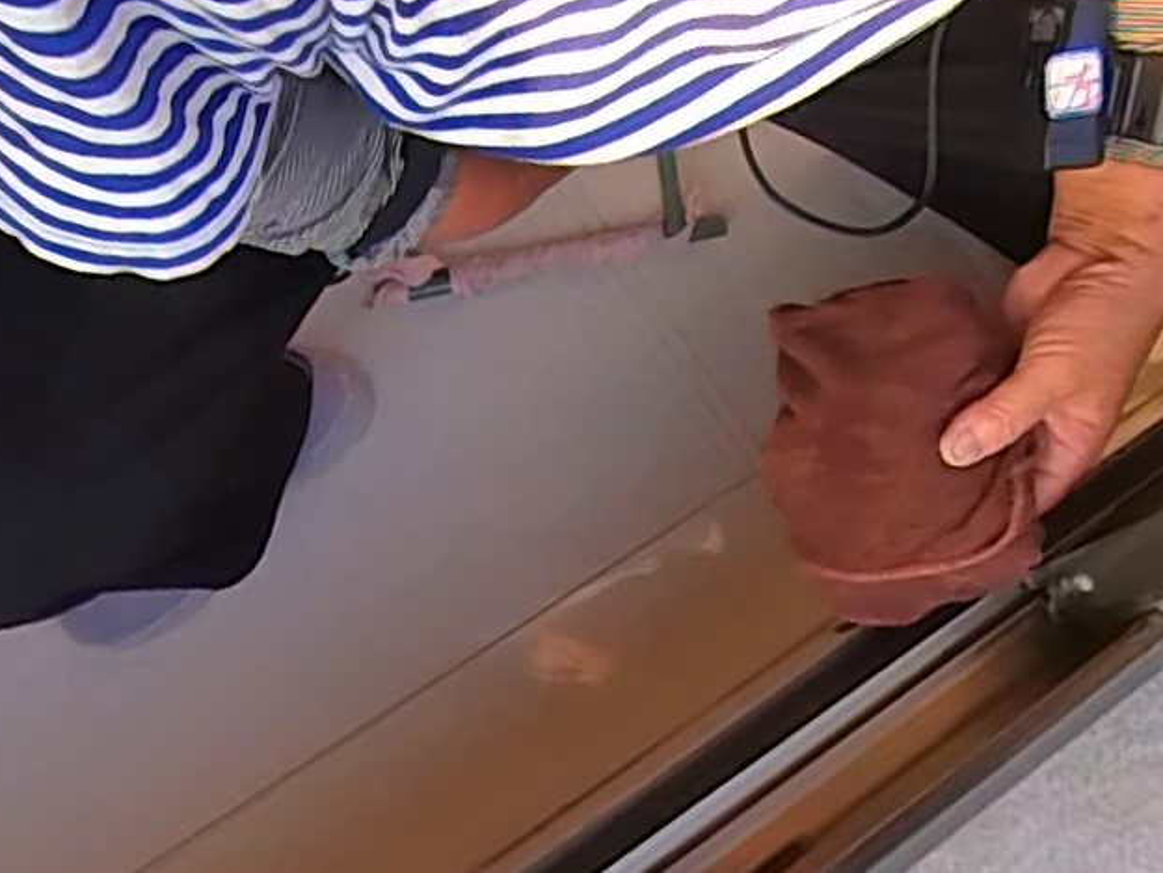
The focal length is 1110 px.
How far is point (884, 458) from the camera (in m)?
0.461
